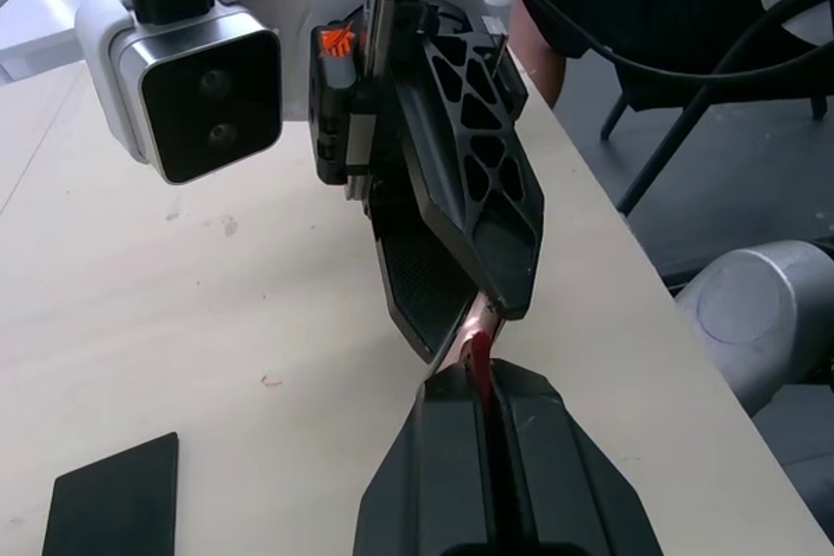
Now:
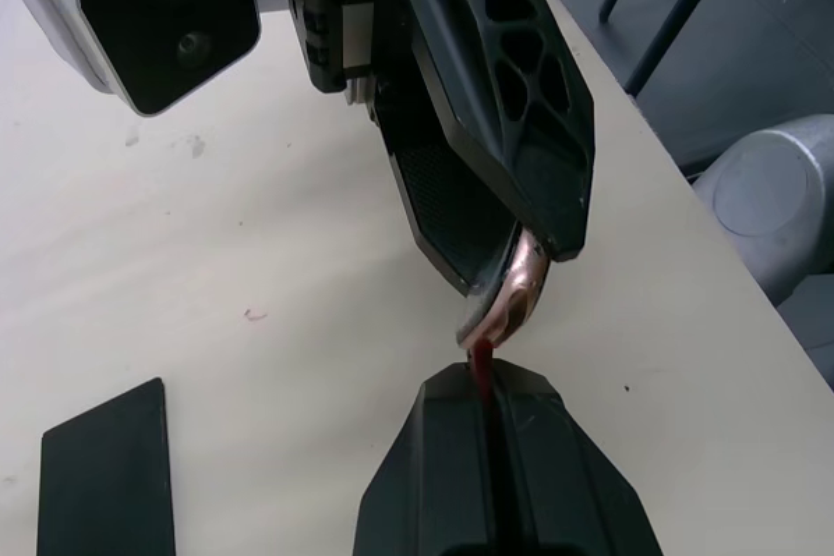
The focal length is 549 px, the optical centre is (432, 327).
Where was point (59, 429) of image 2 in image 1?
[72, 475]
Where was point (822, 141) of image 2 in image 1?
[793, 263]
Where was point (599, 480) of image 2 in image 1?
on the gripper
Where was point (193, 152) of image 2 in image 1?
[226, 231]
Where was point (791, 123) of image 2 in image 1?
[766, 245]
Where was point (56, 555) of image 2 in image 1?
out of view
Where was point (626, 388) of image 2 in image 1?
hidden
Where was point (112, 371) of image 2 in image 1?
[129, 424]
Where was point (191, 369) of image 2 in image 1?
[205, 428]
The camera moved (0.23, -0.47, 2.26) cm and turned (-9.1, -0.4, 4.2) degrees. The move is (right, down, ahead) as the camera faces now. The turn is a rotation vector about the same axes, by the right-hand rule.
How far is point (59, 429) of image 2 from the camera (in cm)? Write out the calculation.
Same point in image 1: (72, 475)
Lens distortion: small
With the camera's turn undone = (72, 475) rotated by (9.1, 0.4, -4.2) degrees = (97, 409)
Parallax in x = 97 - 59 = 38 px
Pixels from centre = 97 - 432 = -335 px
Depth = (focal length × move right - pixels from centre × move ahead) / parallax = (549 × 0.23 - (-335) × 2.26) / 38 = (126.27 - (-757.1)) / 38 = 883.37 / 38 = 23.2 cm
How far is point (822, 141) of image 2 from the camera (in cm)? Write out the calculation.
Same point in image 1: (793, 263)
Lens distortion: too large to triangulate
Depth by eye ≈ 32.6 cm
